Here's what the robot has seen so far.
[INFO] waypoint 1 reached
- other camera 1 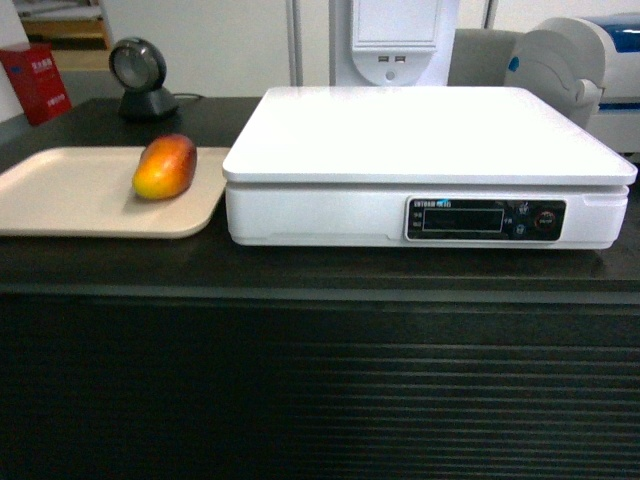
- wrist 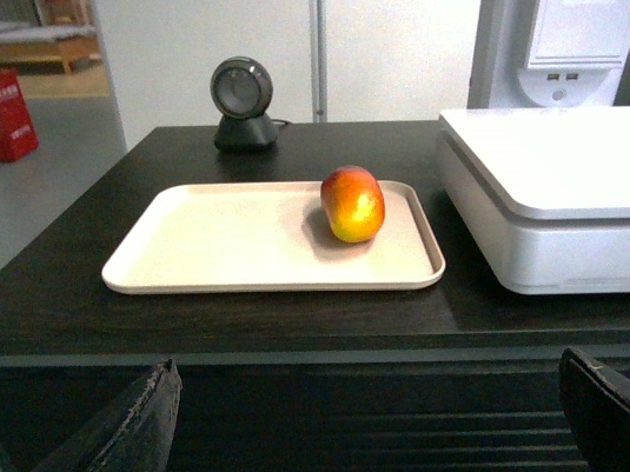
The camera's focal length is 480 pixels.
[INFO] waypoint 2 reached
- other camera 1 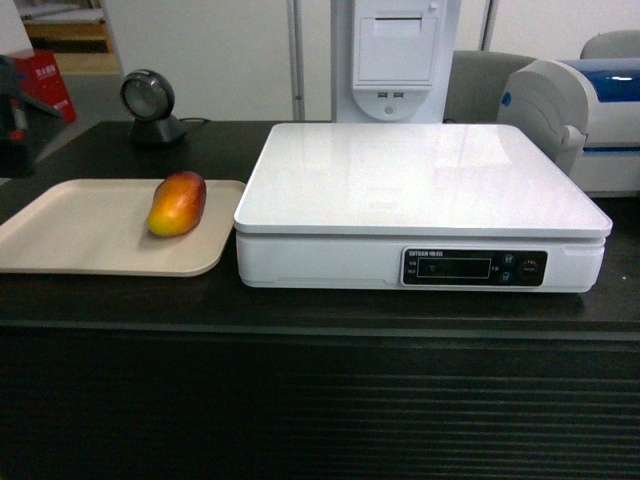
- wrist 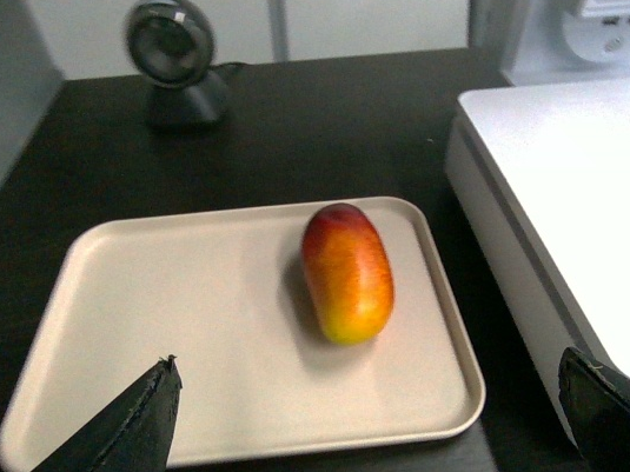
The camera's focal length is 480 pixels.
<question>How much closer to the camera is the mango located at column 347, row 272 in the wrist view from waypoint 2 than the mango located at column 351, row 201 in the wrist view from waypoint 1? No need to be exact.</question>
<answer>134 millimetres</answer>
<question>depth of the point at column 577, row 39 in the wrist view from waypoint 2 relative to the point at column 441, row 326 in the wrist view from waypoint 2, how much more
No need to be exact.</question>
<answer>Approximately 111 millimetres</answer>
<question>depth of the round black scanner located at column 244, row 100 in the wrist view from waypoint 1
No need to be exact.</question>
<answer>Approximately 716 millimetres</answer>
